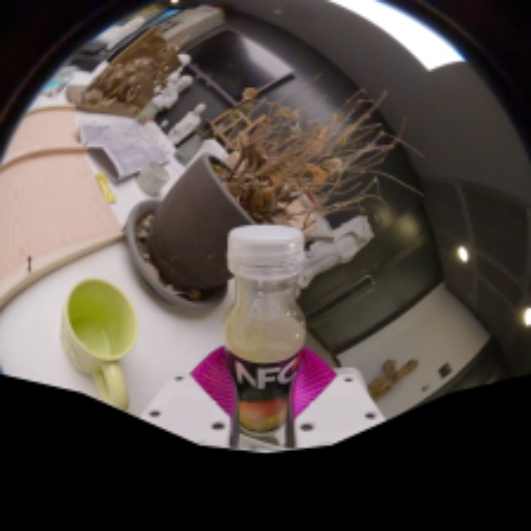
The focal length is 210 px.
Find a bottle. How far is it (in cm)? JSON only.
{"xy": [264, 325], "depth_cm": 9.2}
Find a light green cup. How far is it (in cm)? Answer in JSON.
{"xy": [98, 323], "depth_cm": 16.9}
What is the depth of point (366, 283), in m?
2.920
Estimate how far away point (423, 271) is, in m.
2.811
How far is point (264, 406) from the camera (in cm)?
10.5
